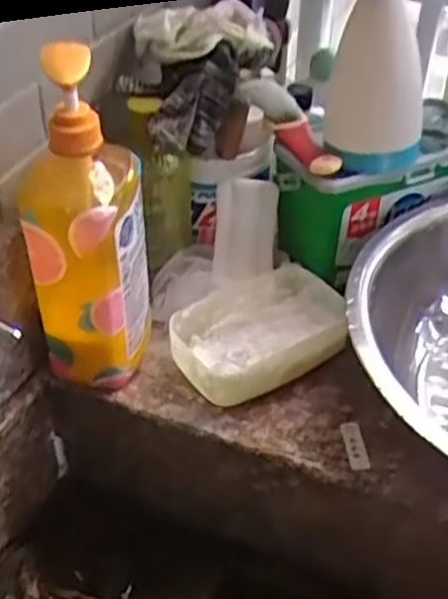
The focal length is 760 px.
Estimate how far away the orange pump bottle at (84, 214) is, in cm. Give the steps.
Endpoints: (69, 41), (93, 387)
Real span: about 25.7 cm
Span in the image = sqrt((93 - 69)^2 + (387 - 41)^2) = 347 px
Depth = focal length * real span / span in the image = 760 * 25.7 / 347 = 56.3 cm
